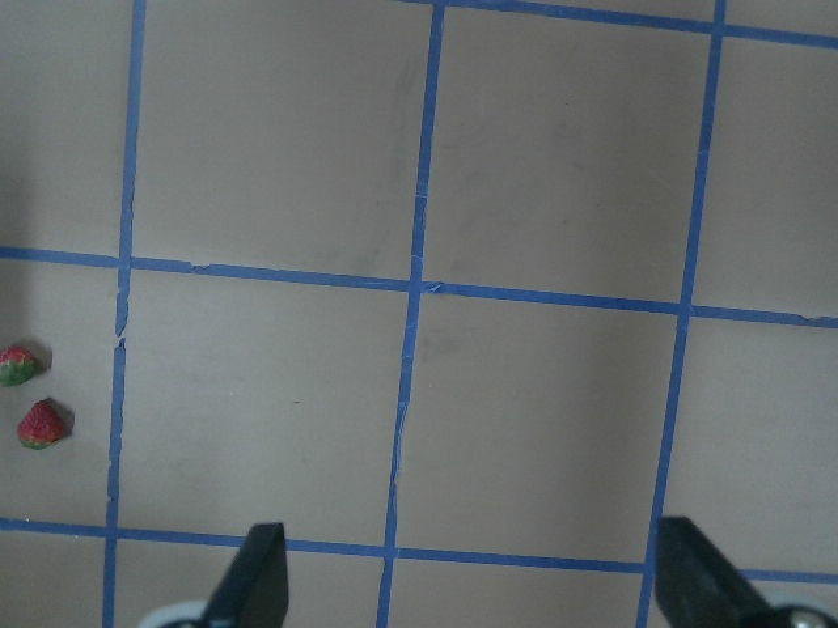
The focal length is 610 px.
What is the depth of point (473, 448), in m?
0.537
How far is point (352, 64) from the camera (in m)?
0.500
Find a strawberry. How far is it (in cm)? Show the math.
Location: (39, 431)
Edges: (29, 412), (50, 444)
Size in the image = sqrt((50 - 29)**2 + (444 - 412)**2) = 38 px
Real size ~ 3.1 cm
Distance = focal length * real size / size in the image = 610 * 3.1 / 38 = 49.8 cm
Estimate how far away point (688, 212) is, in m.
0.522
